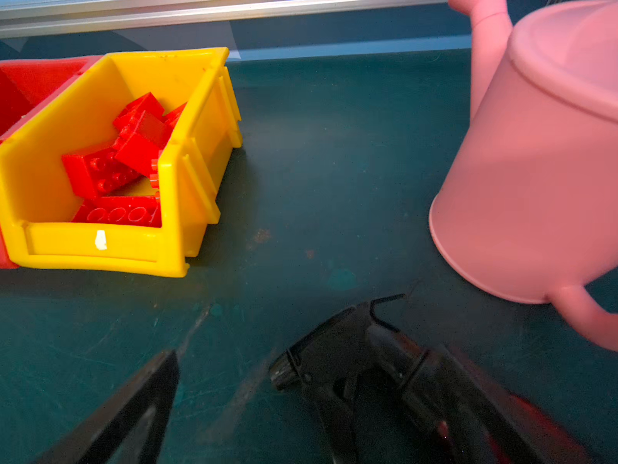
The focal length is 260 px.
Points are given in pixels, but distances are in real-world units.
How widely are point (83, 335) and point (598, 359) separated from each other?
0.306 m

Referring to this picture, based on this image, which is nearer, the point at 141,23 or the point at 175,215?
the point at 175,215

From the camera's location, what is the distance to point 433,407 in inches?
4.60

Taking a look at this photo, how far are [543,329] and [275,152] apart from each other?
9.20 inches

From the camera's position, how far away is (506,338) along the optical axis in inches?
6.35

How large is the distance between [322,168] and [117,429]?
21.2 cm

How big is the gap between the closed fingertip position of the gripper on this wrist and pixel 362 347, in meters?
0.051

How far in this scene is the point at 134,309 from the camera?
17.6 cm

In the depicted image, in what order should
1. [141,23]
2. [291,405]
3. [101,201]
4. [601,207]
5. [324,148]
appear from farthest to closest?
[141,23]
[324,148]
[101,201]
[291,405]
[601,207]

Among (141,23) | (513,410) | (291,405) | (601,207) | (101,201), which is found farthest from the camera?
(141,23)

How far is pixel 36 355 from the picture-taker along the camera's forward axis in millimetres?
161

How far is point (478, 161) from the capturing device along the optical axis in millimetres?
144

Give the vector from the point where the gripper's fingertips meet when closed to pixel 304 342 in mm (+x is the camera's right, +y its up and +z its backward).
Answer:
(3, -11, -47)

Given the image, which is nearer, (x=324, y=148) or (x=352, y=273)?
(x=352, y=273)

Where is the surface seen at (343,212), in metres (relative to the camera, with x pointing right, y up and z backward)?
(0.028, 0.016, -0.214)

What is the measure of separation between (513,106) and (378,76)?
9.83 inches

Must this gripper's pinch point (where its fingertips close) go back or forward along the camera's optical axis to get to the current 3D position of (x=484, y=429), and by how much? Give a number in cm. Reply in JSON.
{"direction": "back", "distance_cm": 1.8}

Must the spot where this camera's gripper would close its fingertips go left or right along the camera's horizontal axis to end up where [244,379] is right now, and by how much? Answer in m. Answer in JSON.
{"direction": "left", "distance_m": 0.031}

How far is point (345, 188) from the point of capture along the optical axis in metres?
0.228

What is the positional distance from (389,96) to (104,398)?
1.157ft

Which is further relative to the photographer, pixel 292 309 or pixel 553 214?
pixel 292 309

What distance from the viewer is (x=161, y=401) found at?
0.286 ft

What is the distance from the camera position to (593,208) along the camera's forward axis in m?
0.108

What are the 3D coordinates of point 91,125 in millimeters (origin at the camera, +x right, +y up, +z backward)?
(-179, 82, -200)

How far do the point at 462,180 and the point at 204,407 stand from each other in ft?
0.627

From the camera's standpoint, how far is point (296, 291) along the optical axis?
0.590 feet

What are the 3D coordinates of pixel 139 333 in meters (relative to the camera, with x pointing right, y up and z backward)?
(-0.110, -0.061, -0.167)
